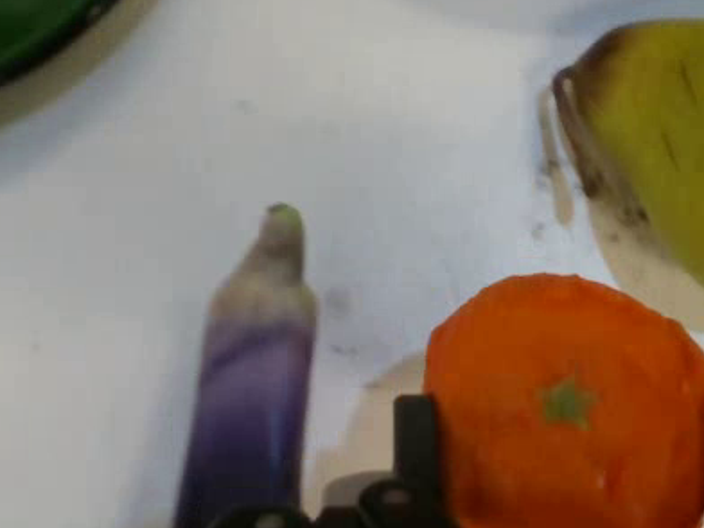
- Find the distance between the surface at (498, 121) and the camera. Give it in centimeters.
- 31.1 centimeters
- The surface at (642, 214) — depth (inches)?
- 11.7 inches
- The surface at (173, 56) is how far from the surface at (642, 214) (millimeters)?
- 142 millimeters
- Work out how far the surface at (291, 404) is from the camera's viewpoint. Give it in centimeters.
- 30.0 centimeters
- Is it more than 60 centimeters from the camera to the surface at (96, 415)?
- no
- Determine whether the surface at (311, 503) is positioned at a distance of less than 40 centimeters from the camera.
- yes
